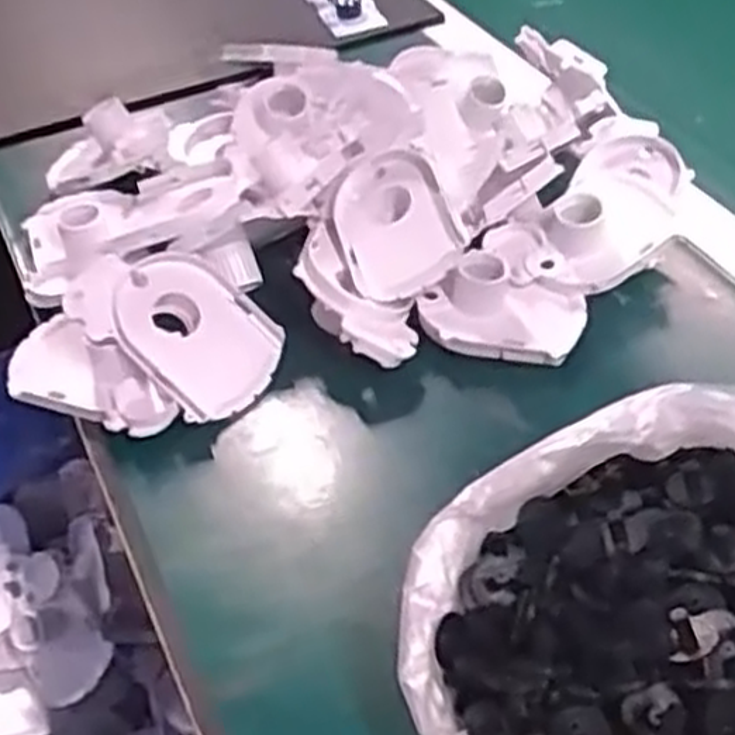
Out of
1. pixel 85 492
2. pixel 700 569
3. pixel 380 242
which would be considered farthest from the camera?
pixel 85 492

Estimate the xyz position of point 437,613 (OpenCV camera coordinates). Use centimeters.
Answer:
(2.5, 8.9, 37.3)

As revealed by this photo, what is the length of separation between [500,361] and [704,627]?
0.208 metres

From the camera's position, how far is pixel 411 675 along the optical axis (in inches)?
14.19

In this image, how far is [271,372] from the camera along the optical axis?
53.2 centimetres

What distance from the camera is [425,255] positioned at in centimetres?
52.6

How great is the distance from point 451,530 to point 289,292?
223mm

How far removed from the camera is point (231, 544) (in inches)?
18.97

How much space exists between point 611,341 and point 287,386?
0.172 meters

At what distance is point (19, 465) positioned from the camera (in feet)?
2.691

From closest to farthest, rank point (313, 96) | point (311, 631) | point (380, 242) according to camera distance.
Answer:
point (311, 631), point (380, 242), point (313, 96)

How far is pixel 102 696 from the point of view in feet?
2.521

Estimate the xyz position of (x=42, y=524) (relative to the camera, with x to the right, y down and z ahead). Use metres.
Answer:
(-0.265, 0.128, 0.862)

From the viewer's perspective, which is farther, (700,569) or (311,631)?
(311,631)

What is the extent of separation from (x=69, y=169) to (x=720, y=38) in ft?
3.702

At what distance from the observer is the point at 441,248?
0.522 m

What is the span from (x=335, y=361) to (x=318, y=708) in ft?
0.635

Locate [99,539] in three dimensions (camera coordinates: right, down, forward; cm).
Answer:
(-20.0, 12.9, 78.7)

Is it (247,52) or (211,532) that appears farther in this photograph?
(247,52)

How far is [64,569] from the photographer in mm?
752

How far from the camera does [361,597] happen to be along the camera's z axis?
0.448 meters

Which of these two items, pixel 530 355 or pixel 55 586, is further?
pixel 55 586

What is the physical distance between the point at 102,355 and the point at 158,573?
0.370 ft
